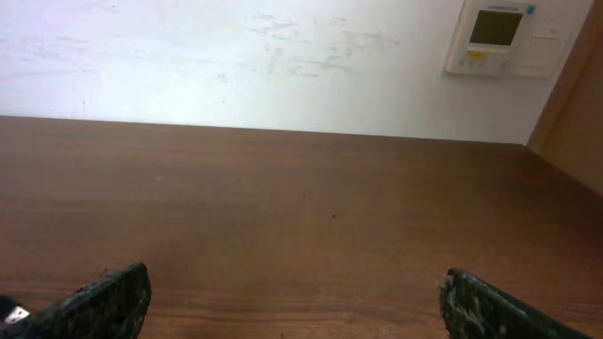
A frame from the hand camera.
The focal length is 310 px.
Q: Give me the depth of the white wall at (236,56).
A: 54.8 cm
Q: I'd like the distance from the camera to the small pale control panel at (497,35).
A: 54.7 cm
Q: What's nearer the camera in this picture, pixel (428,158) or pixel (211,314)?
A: Pixel (211,314)
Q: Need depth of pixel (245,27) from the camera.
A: 52.6 cm
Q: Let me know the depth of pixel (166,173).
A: 44.8 cm
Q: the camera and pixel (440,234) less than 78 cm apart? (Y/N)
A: Y
